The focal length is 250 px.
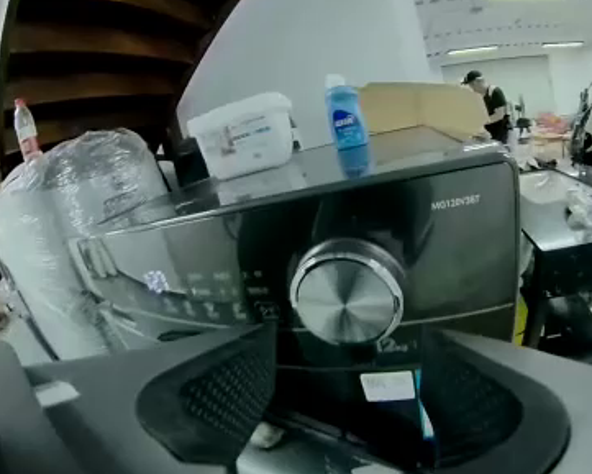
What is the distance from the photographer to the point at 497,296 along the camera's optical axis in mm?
114

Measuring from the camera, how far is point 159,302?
23.3 centimetres

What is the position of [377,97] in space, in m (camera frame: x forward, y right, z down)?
(0.817, 0.298, -0.537)

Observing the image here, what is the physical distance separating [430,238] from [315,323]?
8.2 centimetres

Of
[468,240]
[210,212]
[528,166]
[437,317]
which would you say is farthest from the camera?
[528,166]

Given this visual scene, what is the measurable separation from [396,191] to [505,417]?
103 mm

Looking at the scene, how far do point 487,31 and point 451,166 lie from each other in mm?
5616

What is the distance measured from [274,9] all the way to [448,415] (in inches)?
73.99

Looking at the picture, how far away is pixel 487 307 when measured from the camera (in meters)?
0.118

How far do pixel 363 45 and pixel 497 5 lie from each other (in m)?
3.451

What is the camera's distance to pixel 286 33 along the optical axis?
1265mm

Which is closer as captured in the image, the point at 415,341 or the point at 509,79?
the point at 415,341

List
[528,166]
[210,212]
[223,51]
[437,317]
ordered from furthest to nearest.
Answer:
1. [223,51]
2. [528,166]
3. [210,212]
4. [437,317]

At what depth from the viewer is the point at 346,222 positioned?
0.429ft

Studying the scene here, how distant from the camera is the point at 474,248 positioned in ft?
0.360

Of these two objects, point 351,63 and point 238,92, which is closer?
point 351,63

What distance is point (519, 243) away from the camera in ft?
0.329

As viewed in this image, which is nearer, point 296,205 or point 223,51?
point 296,205

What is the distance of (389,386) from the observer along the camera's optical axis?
0.166m

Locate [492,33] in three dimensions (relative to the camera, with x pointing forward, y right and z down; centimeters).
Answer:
(272.6, 349.6, -382.4)

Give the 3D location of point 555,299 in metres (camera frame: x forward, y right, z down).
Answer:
(0.398, 0.622, 0.179)

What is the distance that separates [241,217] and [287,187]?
34 millimetres

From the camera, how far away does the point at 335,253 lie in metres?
0.126
